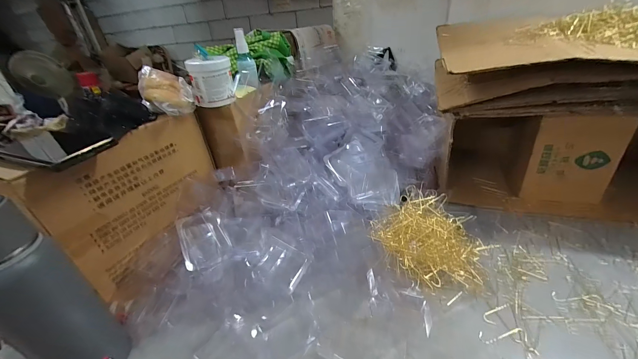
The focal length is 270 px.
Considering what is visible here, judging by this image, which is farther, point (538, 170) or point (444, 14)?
point (444, 14)

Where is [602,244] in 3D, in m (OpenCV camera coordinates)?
(0.526, 0.121, 0.498)

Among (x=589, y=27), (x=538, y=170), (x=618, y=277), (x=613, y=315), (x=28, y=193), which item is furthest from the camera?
(x=538, y=170)

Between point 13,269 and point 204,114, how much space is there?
13.59 inches

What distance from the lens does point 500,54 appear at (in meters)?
0.489

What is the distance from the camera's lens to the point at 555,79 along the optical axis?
435mm

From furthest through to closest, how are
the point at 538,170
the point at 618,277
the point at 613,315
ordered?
the point at 538,170 > the point at 618,277 > the point at 613,315

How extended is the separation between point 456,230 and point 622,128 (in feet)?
1.259

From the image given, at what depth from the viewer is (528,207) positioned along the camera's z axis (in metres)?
0.599

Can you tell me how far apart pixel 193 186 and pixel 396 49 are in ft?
2.625

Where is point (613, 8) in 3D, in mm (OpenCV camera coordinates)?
(535, -311, 488)

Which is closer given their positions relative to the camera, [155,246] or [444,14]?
[155,246]

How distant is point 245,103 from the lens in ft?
1.836

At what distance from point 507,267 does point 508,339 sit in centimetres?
13.0

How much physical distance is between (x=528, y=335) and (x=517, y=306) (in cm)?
4.4

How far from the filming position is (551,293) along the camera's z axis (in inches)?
16.45

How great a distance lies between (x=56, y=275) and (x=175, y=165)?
0.230 meters

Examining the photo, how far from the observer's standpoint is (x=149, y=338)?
395 mm

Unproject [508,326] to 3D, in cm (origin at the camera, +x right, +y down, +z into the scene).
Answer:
(27.0, 20.8, 38.1)

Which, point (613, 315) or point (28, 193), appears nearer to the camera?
point (28, 193)

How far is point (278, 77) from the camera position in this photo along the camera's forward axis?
0.580m

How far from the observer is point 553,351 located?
1.146 ft

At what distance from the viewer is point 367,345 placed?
375 mm
